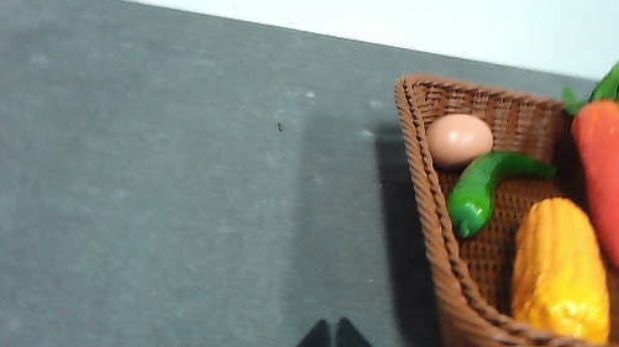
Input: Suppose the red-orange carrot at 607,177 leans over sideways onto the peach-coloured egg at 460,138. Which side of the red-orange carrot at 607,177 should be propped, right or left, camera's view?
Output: left
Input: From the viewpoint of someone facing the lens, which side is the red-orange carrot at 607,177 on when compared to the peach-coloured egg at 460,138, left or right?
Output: left
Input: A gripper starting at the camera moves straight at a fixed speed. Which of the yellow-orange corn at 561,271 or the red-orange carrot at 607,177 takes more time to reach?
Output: the red-orange carrot
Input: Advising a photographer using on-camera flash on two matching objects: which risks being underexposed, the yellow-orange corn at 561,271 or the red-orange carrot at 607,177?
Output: the red-orange carrot
